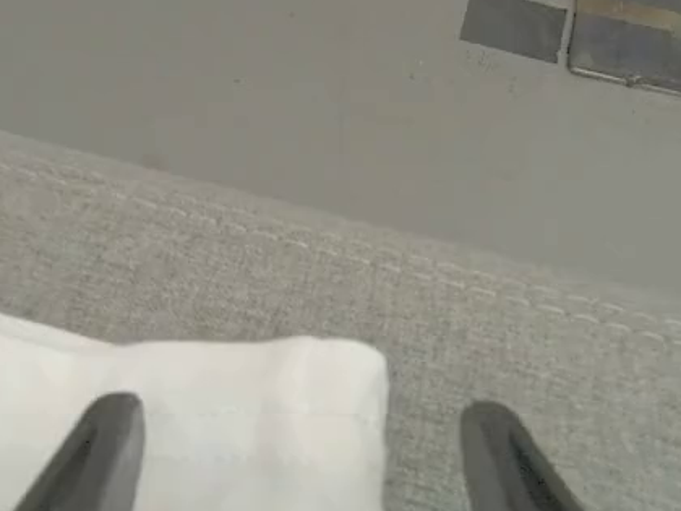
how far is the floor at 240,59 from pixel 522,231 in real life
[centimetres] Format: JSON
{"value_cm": 21.7}

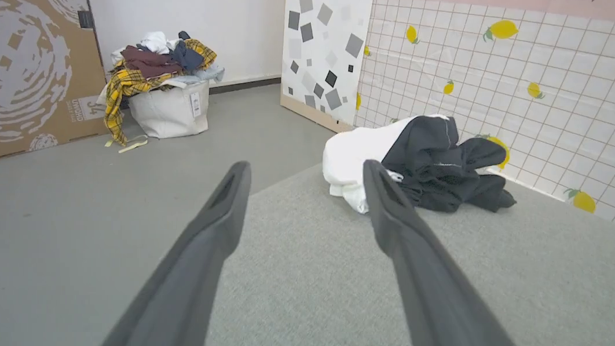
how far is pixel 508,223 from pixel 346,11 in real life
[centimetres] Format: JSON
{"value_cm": 102.2}

